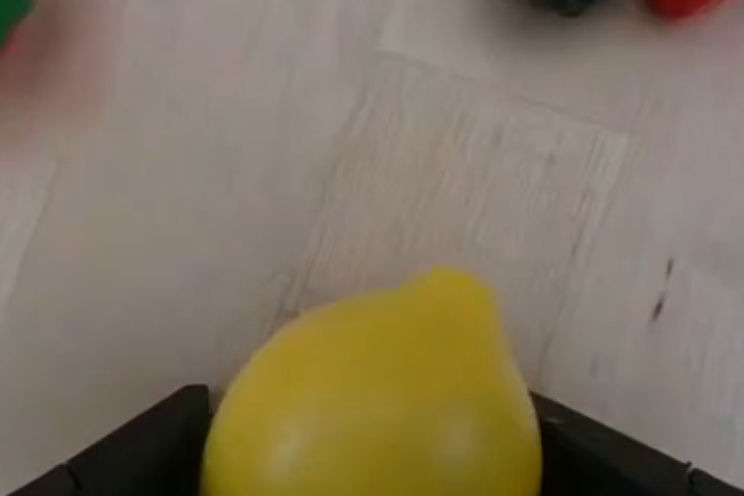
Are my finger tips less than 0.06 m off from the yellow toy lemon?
yes
